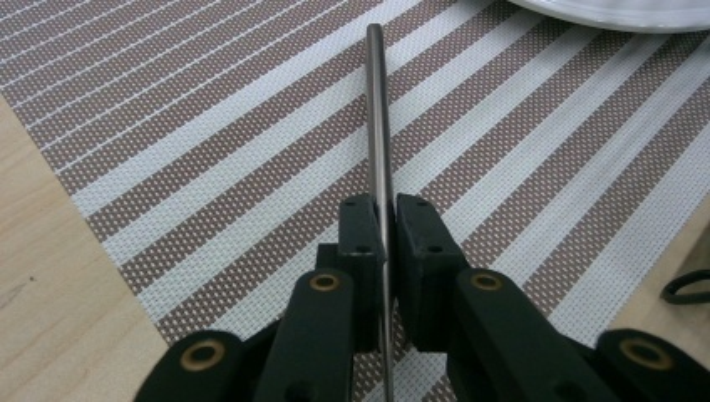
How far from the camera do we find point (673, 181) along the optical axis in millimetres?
135

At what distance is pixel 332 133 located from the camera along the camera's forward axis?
0.139m

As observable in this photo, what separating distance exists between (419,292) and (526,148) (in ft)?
0.302

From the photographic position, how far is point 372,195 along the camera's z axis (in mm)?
101

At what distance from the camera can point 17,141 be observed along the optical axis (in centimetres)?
13.4

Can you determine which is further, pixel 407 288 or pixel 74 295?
pixel 74 295

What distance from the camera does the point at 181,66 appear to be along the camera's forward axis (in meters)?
0.151

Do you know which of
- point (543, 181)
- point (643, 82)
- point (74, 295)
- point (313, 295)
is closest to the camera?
point (313, 295)

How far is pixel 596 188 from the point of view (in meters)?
0.133

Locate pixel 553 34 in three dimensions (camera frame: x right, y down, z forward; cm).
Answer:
(9.1, -7.7, 16.5)

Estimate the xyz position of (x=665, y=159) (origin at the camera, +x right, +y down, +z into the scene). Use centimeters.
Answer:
(12.0, -1.6, 13.9)

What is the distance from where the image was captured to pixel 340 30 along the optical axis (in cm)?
16.2

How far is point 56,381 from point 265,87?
118mm

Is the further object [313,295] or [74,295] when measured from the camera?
[74,295]

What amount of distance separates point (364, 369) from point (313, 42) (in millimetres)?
132

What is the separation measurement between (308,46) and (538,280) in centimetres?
12.9

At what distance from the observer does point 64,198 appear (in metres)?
0.125

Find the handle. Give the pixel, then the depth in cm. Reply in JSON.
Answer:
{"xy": [377, 108], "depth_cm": 11.7}
